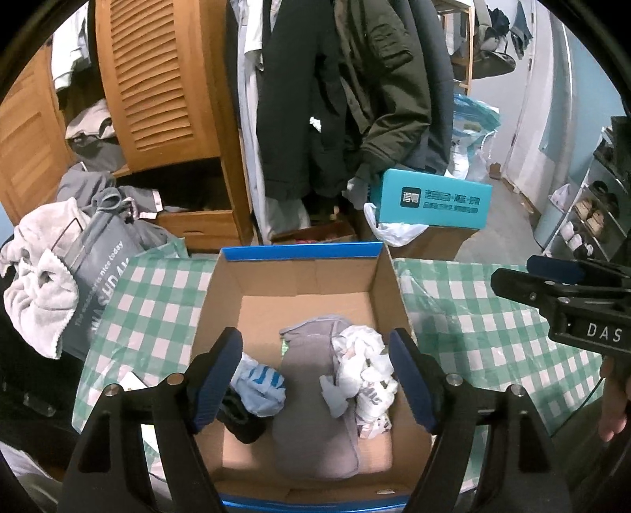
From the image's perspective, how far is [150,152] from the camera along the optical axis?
22.95 inches

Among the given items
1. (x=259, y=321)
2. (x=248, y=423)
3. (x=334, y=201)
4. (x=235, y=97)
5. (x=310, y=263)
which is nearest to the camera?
(x=248, y=423)

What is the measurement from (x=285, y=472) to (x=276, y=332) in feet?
0.676

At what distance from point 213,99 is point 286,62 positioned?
9.40 inches

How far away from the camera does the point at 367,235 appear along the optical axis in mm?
720

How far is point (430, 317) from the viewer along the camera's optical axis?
350mm

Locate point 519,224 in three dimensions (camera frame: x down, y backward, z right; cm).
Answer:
(-26.3, -111.2, 131.1)

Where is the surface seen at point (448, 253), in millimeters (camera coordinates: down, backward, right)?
(-42, -707, 440)

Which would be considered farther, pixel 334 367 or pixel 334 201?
pixel 334 201

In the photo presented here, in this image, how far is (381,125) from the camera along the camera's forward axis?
497 mm

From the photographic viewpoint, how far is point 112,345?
31.2 cm

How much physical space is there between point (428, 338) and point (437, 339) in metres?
0.017

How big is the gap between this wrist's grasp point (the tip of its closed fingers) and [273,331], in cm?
24.0

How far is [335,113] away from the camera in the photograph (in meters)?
0.484

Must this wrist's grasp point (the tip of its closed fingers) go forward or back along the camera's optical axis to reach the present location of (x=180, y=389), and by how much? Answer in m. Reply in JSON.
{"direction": "back", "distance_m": 0.065}

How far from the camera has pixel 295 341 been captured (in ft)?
0.908

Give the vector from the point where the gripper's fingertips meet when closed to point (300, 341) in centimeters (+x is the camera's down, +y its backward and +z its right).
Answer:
(5.3, -14.3, -1.5)

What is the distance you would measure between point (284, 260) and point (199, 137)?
0.517m

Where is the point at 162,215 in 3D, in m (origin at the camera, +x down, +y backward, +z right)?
(-0.194, -0.786, -0.585)

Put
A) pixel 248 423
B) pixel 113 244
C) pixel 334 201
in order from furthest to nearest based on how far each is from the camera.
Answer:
pixel 334 201 > pixel 113 244 > pixel 248 423

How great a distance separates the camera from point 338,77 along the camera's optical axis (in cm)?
43.8

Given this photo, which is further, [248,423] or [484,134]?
[484,134]

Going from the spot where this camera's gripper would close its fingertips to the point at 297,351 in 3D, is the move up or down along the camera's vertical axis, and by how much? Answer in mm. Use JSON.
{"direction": "down", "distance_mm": 64}

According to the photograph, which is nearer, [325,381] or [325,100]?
[325,381]

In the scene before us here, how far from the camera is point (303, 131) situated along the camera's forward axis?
504 millimetres

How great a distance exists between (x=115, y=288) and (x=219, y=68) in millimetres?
625

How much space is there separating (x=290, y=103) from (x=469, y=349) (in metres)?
0.605
